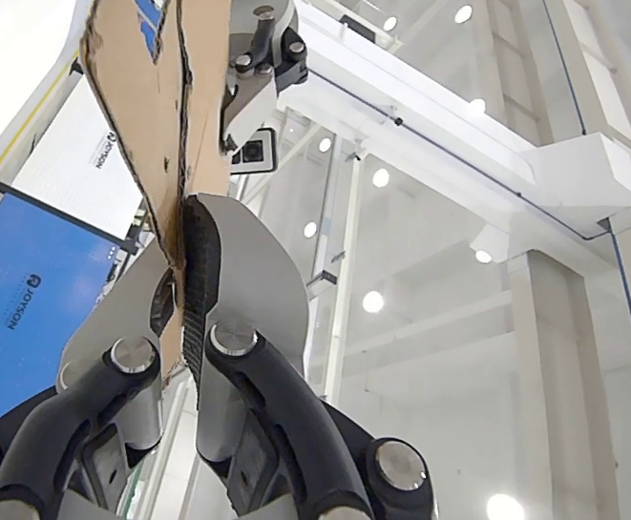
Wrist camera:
Tell me the distance from the camera to the surface at <105, 436>. [m]
Answer:
0.074 metres or so.
Tell me the distance from the camera to the surface at <115, 315>. [m]
Answer:
0.094 metres or so.
Tell me the distance from the camera to the surface at <388, 309>. [m]
Answer:
5.021 metres or so.
Tell me the distance from the camera to the surface at <539, 116>. [m]
Answer:
4.525 metres or so.
Tell me the distance from the camera to the surface at <604, 459>. [m]
Answer:
3.201 metres or so.
Tell me the distance from the camera to the surface at <249, 345>. [m]
Answer:
0.082 metres or so.
